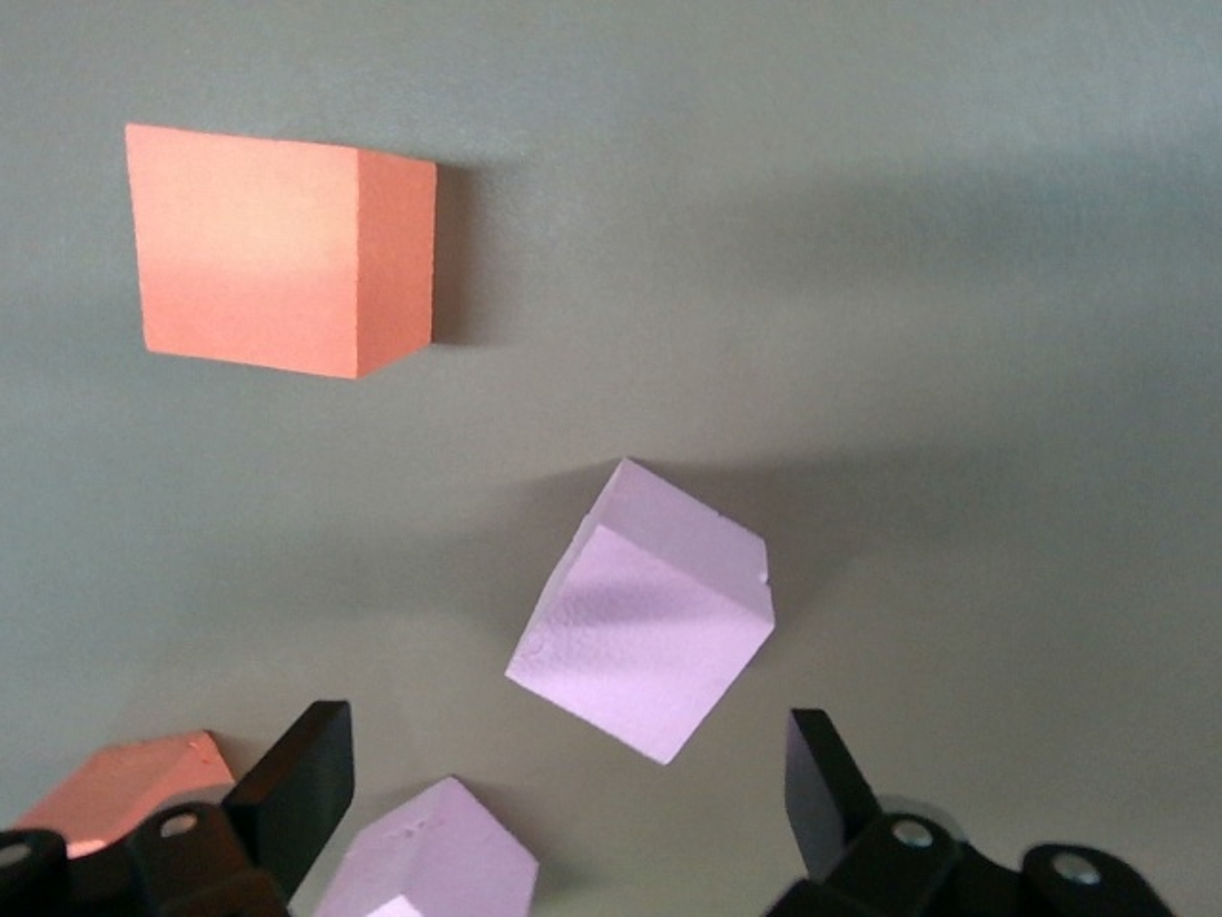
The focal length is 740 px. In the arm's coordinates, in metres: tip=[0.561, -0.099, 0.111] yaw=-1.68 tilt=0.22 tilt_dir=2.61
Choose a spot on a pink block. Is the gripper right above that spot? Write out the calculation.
Pink block: at (652, 616)
Spot straight below the gripper: (599, 623)
Offset right in the picture ~ 0.016 m
Offset up in the picture ~ 0.004 m
Picture right, in the arm's axes = (cos(yaw), sin(yaw)) = (cos(-1.68), sin(-1.68)) = (-0.109, -0.994)
Picture up, in the arm's axes = (-sin(yaw), cos(yaw)) = (0.994, -0.109)
Move = offset right * picture right + offset up * picture up = 0.016 * (-0.109, -0.994) + 0.004 * (0.994, -0.109) = (0.002, -0.016) m
Goal = tip + move = (0.561, -0.099) + (0.002, -0.016) = (0.563, -0.115) m
Length of the move = sqrt(0.002**2 + (-0.016)**2) = 0.016 m
Lined up (within 0.02 m)? 0.016 < 0.02, so yes
